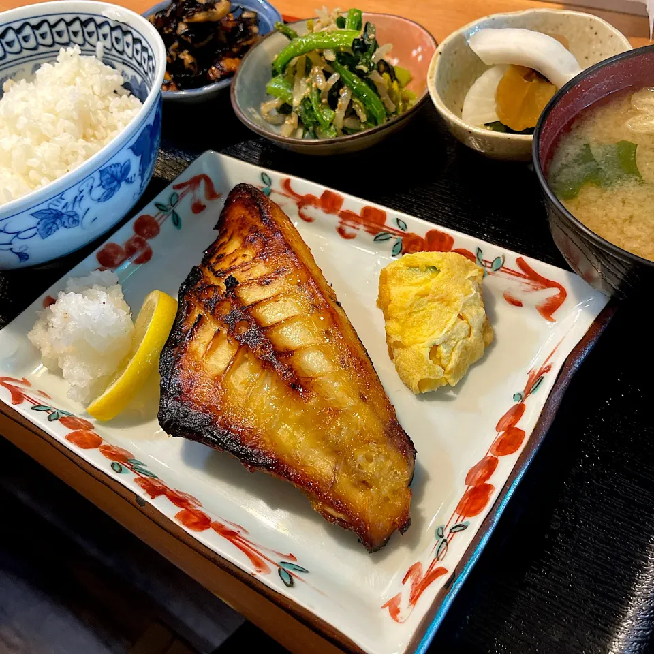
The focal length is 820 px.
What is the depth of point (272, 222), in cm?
38.4
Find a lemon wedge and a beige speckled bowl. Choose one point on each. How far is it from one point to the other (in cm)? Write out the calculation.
Lemon wedge: pixel (138, 355), depth ≈ 36.5 cm
Beige speckled bowl: pixel (468, 68), depth ≈ 43.9 cm
Difference in the image plane ≈ 22.1 cm
Depth difference = 43.9 − 36.5 = 7.4 cm
Distance = √(difference in the image plane² + depth difference²) = √(22.1² + 7.4²) = 23.3 cm
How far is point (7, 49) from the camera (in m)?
0.434
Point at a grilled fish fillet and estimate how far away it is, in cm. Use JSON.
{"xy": [284, 375], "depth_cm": 33.4}
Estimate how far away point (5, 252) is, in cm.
37.5
